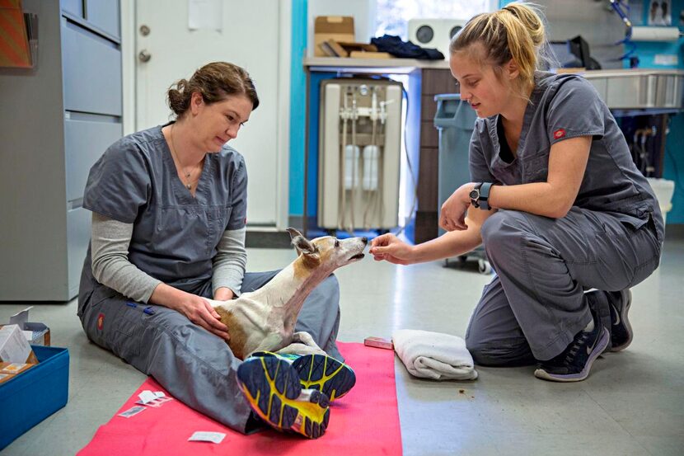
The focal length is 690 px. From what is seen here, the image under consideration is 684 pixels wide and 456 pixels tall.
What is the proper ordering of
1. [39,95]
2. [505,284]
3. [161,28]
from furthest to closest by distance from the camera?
1. [161,28]
2. [39,95]
3. [505,284]

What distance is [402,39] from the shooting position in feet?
16.2

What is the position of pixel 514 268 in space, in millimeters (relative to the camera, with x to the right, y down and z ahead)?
(455, 106, 1821)

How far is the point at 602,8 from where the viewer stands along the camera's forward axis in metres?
4.91

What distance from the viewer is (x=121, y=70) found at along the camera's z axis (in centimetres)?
312

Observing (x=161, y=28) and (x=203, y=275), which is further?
(x=161, y=28)

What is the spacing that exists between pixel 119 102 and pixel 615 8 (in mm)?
3431

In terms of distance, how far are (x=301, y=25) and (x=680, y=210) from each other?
119 inches

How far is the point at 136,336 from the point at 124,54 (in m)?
2.82

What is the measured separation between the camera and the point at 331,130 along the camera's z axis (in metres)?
4.28

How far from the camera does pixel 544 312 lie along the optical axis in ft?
6.03

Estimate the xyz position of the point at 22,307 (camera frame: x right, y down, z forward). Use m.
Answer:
(-1.15, 0.29, 2.49)

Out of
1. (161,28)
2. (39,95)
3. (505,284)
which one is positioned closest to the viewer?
(505,284)

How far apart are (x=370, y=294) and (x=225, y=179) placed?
42.2 inches

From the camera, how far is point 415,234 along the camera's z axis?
449 cm

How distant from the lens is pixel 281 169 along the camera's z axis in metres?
4.35

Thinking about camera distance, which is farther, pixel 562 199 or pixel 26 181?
pixel 26 181

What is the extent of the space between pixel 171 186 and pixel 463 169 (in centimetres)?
213

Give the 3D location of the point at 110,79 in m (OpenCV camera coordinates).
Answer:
(-0.99, -0.63, 2.95)

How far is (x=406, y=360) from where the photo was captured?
1.91 m

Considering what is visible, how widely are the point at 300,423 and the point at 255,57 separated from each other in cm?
323

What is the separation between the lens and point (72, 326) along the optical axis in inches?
89.5

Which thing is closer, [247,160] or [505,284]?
[505,284]
